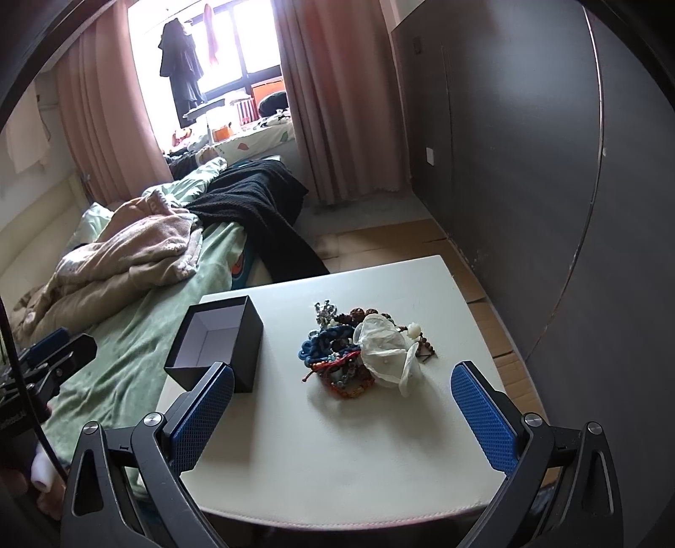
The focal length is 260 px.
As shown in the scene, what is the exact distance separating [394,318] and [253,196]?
2.463 feet

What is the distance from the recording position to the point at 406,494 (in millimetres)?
169

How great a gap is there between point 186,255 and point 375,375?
0.540m

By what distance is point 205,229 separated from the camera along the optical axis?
0.684 metres

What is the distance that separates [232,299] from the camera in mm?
330

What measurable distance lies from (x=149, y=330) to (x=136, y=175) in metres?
1.760

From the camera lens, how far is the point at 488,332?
2.487 ft

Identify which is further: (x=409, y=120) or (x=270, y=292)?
(x=409, y=120)

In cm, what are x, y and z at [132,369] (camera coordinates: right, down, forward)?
(-35.9, 13.6, 32.4)

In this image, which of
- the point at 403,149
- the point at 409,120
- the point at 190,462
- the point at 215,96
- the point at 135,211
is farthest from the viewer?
the point at 215,96

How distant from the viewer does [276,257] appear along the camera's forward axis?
0.893 metres

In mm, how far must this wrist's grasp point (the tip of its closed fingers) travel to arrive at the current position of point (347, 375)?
140

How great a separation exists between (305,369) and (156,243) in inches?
20.28

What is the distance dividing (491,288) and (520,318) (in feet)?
0.658

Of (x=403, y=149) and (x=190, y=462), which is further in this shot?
(x=403, y=149)

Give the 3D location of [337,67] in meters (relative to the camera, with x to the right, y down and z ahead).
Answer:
(-0.023, -1.265, 1.071)

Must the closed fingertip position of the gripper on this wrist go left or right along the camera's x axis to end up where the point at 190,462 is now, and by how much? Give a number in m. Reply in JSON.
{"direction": "left", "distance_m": 0.050}

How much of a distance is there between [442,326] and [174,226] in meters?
0.671

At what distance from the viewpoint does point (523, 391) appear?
57.4 centimetres

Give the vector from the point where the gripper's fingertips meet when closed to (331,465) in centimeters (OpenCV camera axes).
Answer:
(-1.0, 12.7, 7.4)

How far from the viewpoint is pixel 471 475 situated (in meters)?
0.166

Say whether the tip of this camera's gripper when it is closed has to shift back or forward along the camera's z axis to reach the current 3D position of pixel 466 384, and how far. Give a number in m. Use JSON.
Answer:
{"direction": "back", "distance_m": 0.039}

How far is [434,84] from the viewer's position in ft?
2.675

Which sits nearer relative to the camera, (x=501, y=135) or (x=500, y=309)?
(x=501, y=135)

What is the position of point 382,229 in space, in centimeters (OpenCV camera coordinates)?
(22.2, -32.2, 135.6)

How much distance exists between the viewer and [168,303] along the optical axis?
1.479 feet

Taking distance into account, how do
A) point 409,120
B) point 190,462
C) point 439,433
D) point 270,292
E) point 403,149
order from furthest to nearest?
1. point 403,149
2. point 409,120
3. point 270,292
4. point 439,433
5. point 190,462
